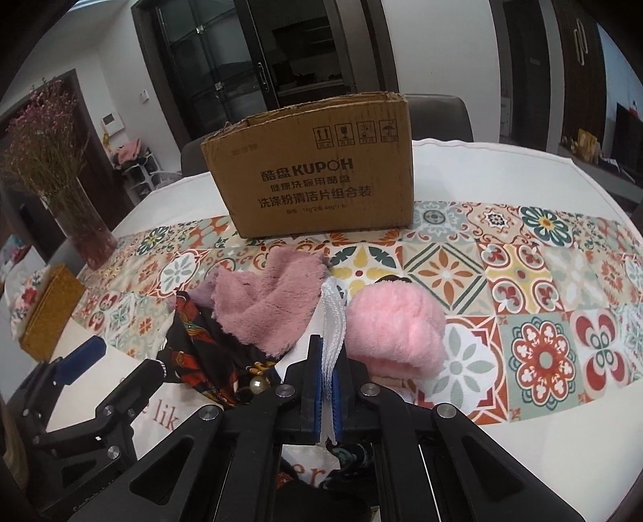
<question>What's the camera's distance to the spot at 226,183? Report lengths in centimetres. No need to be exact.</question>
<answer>27 centimetres</answer>
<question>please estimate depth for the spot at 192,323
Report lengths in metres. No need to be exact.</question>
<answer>0.17 metres</answer>
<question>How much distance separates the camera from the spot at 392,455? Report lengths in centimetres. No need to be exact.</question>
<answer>5 centimetres</answer>
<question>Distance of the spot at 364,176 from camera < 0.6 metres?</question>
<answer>Yes</answer>
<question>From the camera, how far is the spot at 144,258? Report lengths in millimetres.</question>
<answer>400 millimetres</answer>
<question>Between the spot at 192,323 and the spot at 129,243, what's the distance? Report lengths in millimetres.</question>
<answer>514 millimetres</answer>
